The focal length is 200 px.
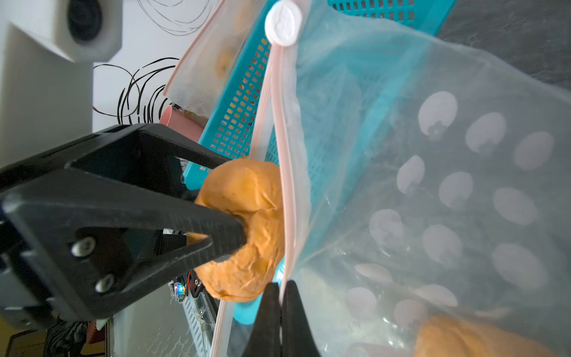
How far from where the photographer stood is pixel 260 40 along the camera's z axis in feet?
1.034

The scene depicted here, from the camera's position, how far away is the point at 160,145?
0.132 m

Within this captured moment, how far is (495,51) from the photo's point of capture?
197 mm

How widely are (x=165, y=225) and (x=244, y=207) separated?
0.035 m

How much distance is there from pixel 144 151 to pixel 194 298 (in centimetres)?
38.2

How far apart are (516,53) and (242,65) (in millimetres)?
316

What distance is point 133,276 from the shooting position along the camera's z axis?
0.306ft

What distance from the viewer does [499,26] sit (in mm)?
200

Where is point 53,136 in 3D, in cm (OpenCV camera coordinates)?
(-10.7, -1.8, 9.4)

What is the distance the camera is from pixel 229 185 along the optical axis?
10.3 cm

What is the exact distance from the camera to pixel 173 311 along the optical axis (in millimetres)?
454

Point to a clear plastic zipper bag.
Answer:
[432,185]

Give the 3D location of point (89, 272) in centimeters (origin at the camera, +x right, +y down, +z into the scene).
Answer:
(-8.0, 3.7, 8.3)

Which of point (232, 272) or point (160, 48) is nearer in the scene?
point (232, 272)

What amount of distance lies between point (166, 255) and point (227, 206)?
3.5 centimetres

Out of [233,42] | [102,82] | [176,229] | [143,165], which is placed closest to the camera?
[176,229]

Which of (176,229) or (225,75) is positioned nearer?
(176,229)

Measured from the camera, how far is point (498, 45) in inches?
7.72
